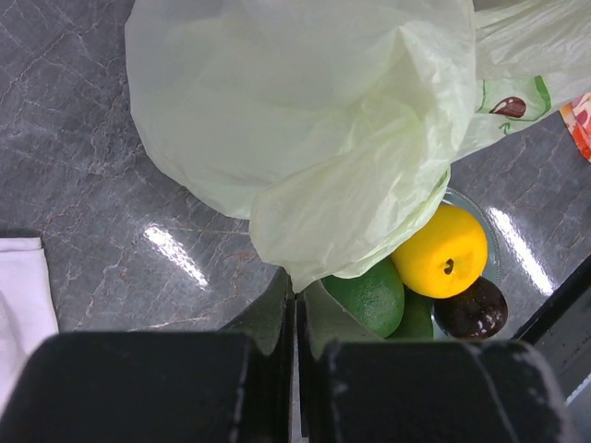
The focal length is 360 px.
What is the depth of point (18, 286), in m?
0.26
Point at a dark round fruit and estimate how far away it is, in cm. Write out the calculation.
Position in the image: (475, 314)
Edge pixels: (442, 329), (503, 297)
Size in pixels = √((503 - 442)² + (329 - 297)²) = 69 px
Actual size ≈ 6.1 cm
Distance = focal length · actual size / size in pixels = 360 · 6.1 / 69 = 31.8 cm
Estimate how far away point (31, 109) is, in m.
0.24
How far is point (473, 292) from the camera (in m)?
0.32
